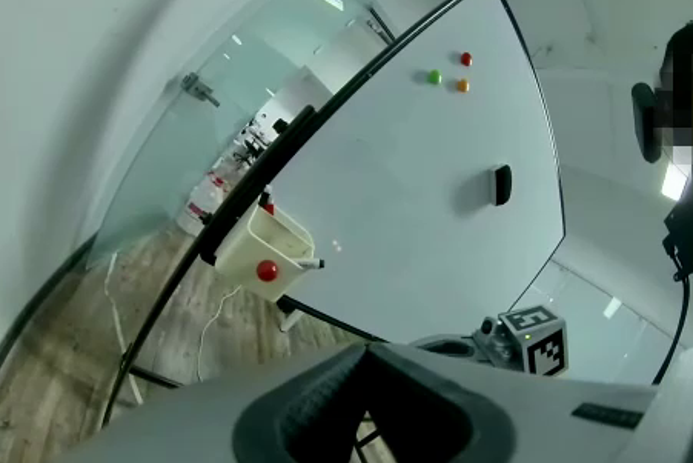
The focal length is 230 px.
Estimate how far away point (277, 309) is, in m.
1.80
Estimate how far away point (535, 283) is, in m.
2.57
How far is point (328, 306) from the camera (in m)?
0.53
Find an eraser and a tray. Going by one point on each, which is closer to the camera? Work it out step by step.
Eraser: pixel (501, 185), depth ≈ 55.4 cm
Tray: pixel (274, 253), depth ≈ 31.1 cm
Depths: 31.1 < 55.4
Closer: tray
